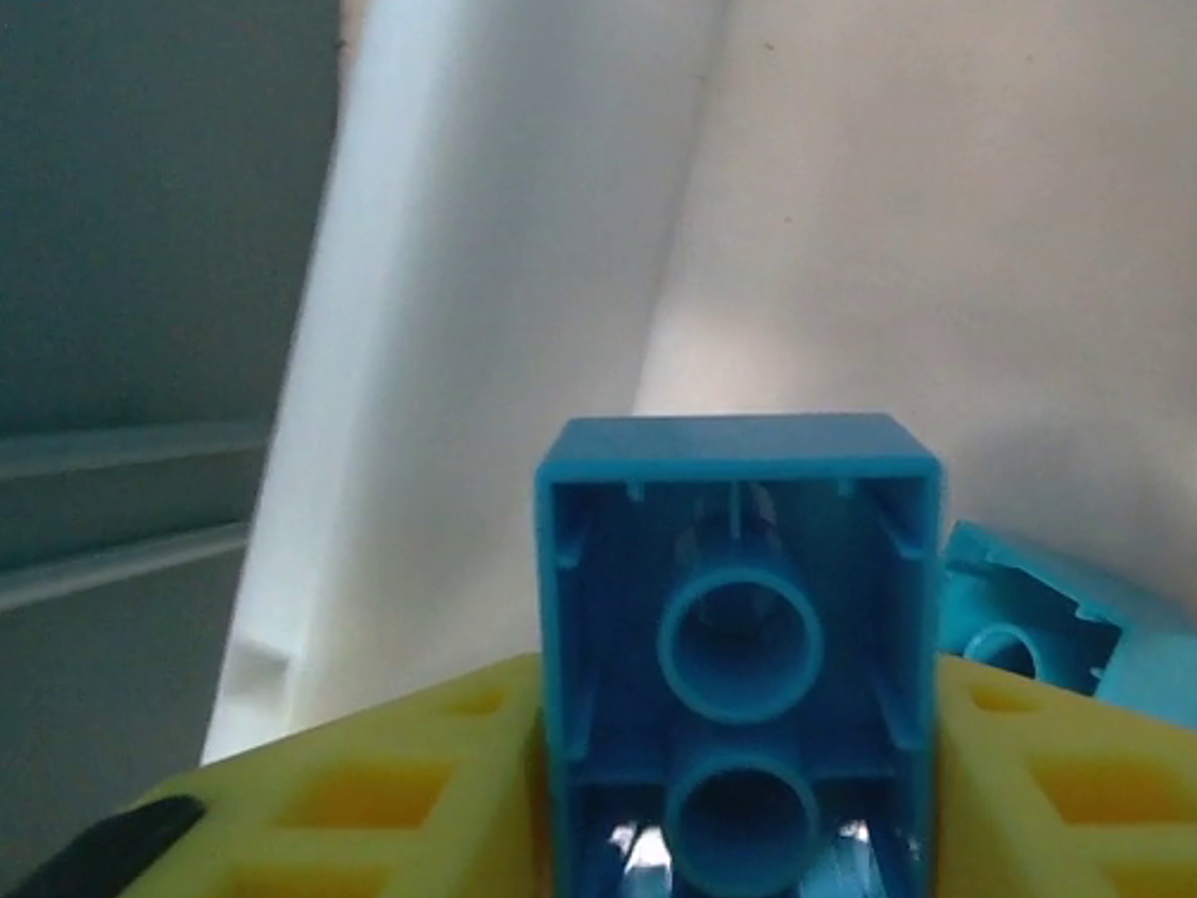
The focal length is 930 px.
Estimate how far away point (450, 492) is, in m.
0.101
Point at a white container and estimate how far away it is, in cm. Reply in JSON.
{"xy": [946, 100], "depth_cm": 15.0}
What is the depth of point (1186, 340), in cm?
14.2
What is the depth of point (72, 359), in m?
0.123
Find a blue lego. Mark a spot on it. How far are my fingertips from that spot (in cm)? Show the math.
Where the fingertips would meet: pixel (734, 699), depth ≈ 9.3 cm
Blue lego: pixel (735, 564), depth ≈ 7.1 cm
Ahead = object depth - fingertip depth = 7.1 - 9.3 = -2.2 cm
Right of the fingertips ≈ 0.0 cm
Down from the fingertips ≈ -1.9 cm
Straight-line distance = √(ahead² + right² + down²) = √((-2.2)² + 0.0² + (-1.9)²) = 2.9 cm
